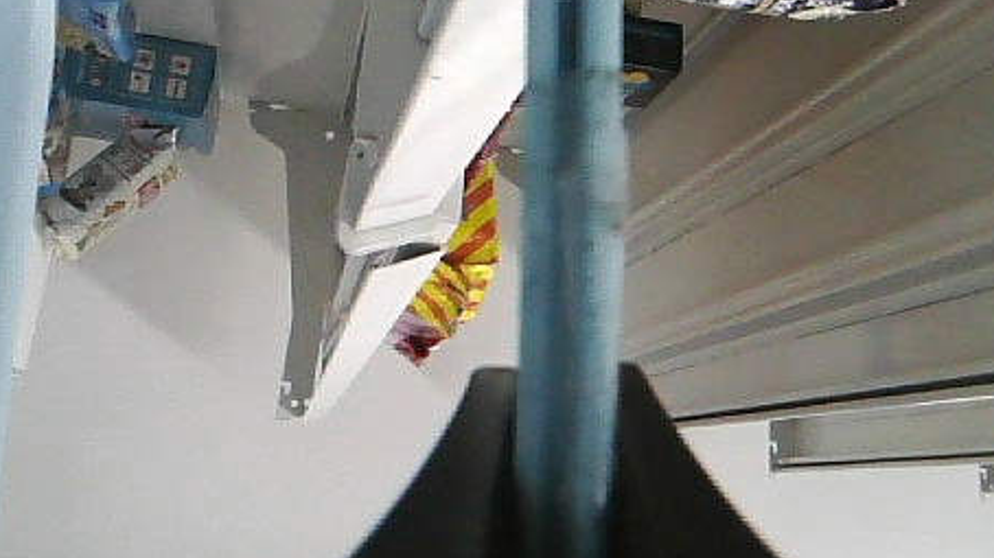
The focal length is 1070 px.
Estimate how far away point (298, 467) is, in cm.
134.1
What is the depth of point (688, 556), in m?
0.080
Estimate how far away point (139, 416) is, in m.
1.314
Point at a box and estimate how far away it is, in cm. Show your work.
Location: (167, 86)
Edge pixels: (135, 123), (147, 36)
Apparent size = sqrt((147 - 135)**2 + (123 - 36)**2) = 88 px
Actual size ~ 9.1 cm
Distance = focal length * actual size / apparent size = 1070 * 9.1 / 88 = 110.6 cm
